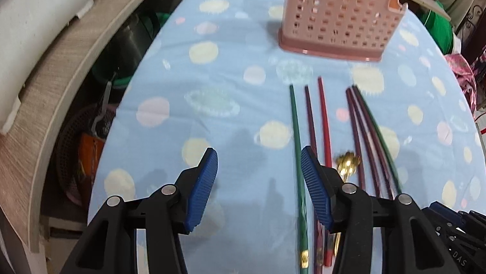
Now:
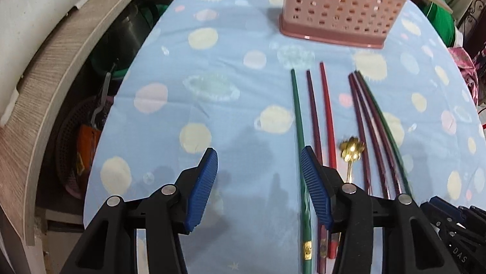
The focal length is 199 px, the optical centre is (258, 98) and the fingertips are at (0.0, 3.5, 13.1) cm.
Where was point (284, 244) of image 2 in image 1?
[281, 252]
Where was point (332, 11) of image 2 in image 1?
[330, 26]
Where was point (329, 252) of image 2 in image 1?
[325, 261]
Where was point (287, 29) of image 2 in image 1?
[286, 43]
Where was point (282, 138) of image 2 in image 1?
[280, 153]
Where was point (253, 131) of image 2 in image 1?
[252, 146]
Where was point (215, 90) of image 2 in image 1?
[216, 105]
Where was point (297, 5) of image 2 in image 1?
[296, 21]
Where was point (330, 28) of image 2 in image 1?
[329, 43]
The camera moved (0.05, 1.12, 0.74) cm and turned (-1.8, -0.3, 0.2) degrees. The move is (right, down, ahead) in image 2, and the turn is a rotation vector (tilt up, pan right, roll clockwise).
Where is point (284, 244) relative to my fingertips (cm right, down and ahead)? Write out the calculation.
In image 1: (281, 252)
Lens distortion: too large to triangulate
Depth by eye ~ 14.8 cm
Right of the camera ~ 2.4 cm
Down from the camera ~ 13.6 cm
Offset = (right, down, depth) - fingertips = (2.4, 13.6, 14.8) - (0.0, 3.5, 13.1) = (2.4, 10.1, 1.7) cm
Is that point where the fingertips would close? no
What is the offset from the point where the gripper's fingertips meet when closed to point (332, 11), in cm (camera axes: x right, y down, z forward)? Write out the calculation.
In image 1: (330, 26)
Lens distortion: too large to triangulate
Depth by eye ~ 24.1 cm
Right of the camera ~ 10.2 cm
Down from the camera ~ -12.0 cm
Offset = (right, down, depth) - fingertips = (10.2, -12.0, 24.1) - (0.0, 3.5, 13.1) = (10.2, -15.5, 11.0) cm
Is that point where the fingertips would close? no
